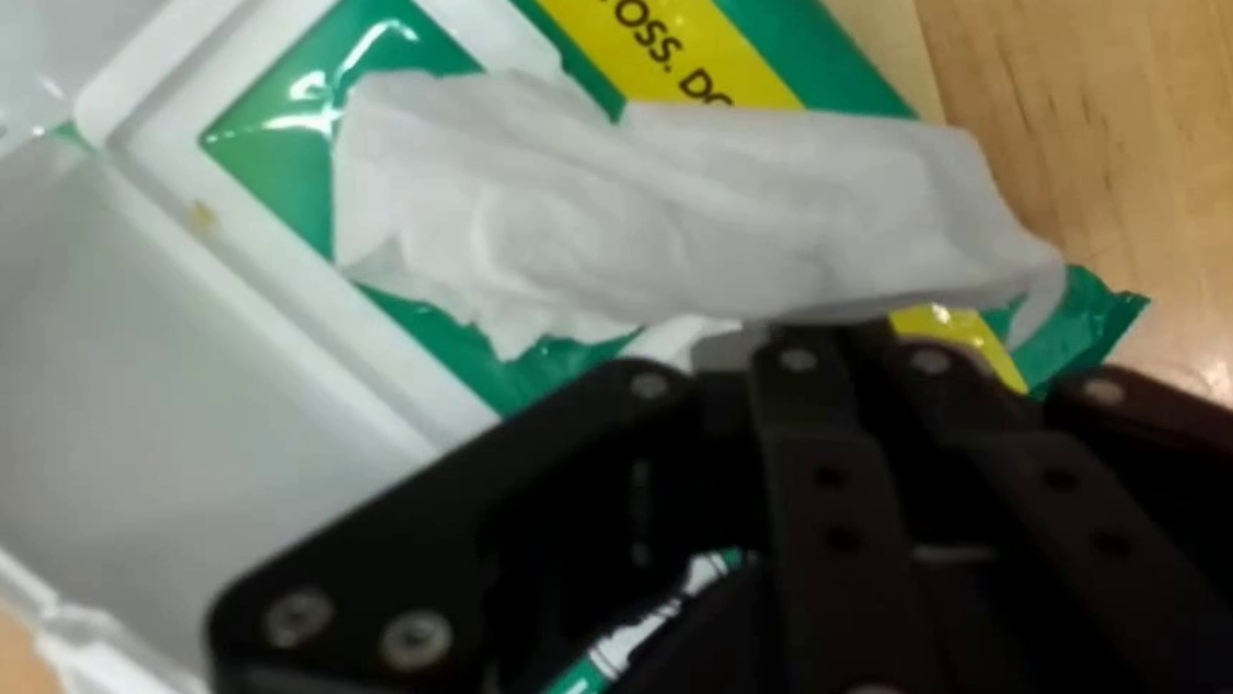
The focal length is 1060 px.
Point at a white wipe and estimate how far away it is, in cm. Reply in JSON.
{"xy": [572, 226], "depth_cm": 14.6}
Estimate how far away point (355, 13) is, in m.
0.168
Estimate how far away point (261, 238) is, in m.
0.177
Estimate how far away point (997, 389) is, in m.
0.123
